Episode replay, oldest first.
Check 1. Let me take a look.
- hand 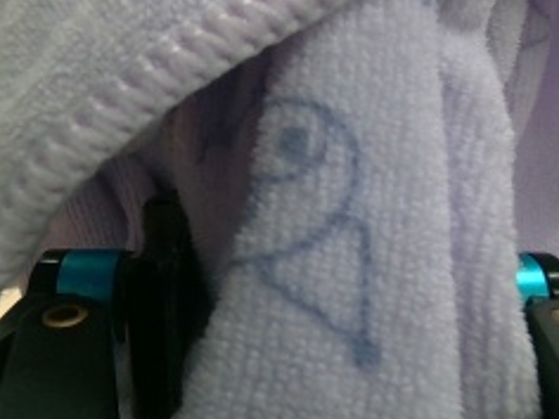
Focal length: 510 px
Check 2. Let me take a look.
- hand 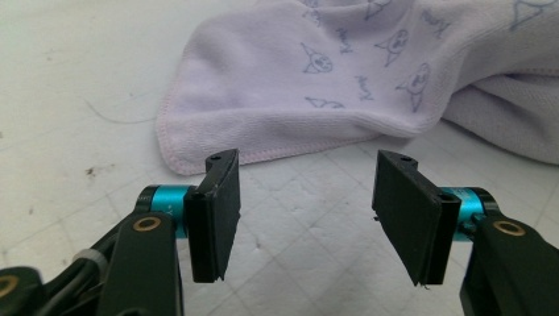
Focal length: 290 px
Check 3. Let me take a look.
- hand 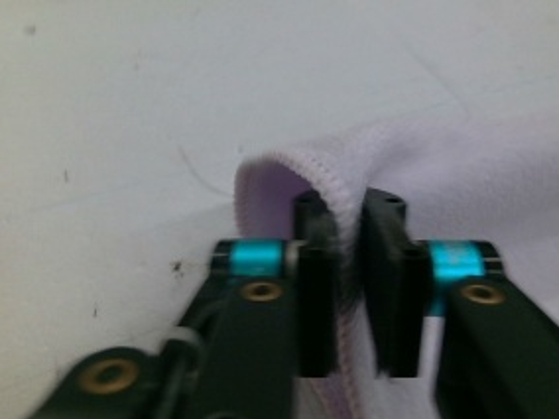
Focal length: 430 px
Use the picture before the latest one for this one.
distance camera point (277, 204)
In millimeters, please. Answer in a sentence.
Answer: I'd estimate 133 mm.
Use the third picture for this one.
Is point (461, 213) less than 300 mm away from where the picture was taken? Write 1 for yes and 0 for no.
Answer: 1
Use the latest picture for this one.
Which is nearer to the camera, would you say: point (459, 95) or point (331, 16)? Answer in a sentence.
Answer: I'd say point (459, 95).
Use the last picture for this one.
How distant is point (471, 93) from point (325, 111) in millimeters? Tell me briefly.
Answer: Around 87 mm.
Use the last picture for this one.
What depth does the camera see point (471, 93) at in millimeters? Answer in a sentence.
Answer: I'd say 222 mm.
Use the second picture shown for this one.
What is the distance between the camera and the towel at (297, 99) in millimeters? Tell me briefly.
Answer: Approximately 174 mm.
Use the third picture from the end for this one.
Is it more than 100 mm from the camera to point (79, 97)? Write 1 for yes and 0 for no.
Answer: 0
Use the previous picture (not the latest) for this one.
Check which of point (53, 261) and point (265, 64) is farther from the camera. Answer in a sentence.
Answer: Point (265, 64) is more distant.
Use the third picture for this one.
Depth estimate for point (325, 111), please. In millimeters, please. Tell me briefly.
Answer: 197 mm or so.
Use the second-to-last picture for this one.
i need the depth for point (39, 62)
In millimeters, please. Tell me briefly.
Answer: Close to 187 mm.
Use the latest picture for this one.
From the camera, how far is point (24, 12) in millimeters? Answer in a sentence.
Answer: It's about 219 mm away.
